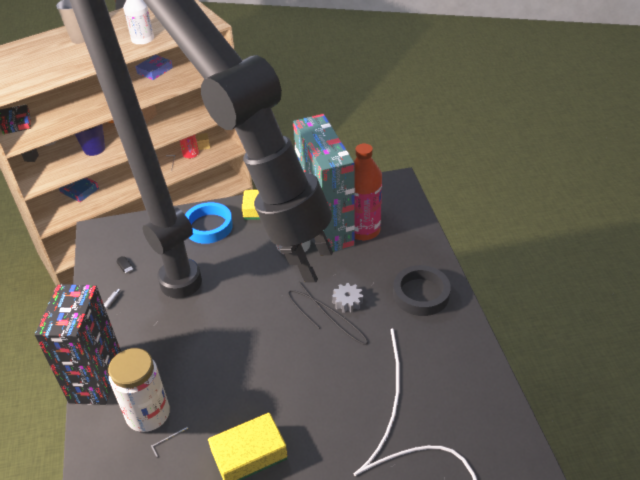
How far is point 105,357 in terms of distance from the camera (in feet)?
3.719

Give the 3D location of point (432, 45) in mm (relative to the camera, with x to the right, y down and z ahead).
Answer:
(534, -924, 3397)

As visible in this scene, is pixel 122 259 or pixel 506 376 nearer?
pixel 506 376

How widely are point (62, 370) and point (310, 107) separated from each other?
84.40 inches

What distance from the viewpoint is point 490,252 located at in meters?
2.390

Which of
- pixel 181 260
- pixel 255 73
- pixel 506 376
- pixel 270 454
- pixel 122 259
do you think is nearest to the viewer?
pixel 255 73

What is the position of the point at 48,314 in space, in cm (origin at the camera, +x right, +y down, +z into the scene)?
(-39.9, 10.9, 105.1)

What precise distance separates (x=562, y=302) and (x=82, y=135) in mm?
1525

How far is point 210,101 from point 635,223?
209.0 cm

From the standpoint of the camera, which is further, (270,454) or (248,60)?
(270,454)

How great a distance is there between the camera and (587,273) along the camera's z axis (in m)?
2.305

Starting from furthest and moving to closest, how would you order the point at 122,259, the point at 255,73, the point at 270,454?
the point at 122,259
the point at 270,454
the point at 255,73

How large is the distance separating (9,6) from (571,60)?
292.3 centimetres

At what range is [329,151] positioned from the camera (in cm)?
126.5

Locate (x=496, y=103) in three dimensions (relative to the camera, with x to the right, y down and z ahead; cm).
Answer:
(74.6, -57.7, 302.5)

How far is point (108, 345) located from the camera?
3.757 feet

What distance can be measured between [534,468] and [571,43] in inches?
109.52

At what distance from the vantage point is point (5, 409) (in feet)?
6.609

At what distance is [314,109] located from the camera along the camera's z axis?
3.043m

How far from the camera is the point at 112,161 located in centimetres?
208.8

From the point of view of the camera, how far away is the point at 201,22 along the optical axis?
0.765 meters

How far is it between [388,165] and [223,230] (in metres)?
1.447

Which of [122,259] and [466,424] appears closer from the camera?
[466,424]
